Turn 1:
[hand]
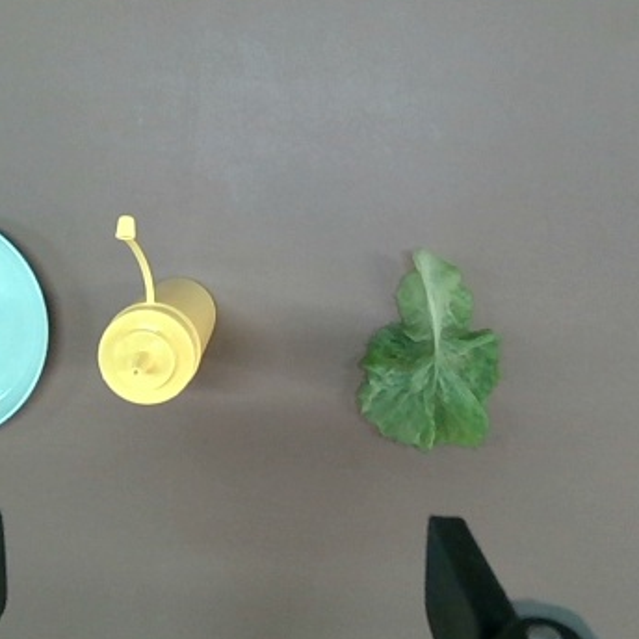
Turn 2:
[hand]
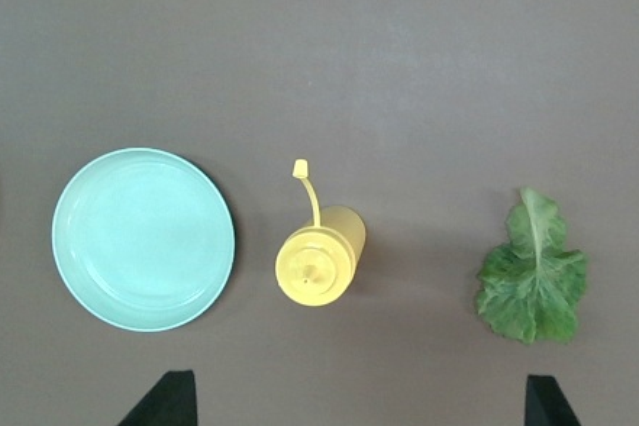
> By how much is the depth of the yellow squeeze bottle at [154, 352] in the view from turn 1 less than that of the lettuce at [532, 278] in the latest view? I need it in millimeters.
144
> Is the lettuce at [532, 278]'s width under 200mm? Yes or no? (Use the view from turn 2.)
Yes.
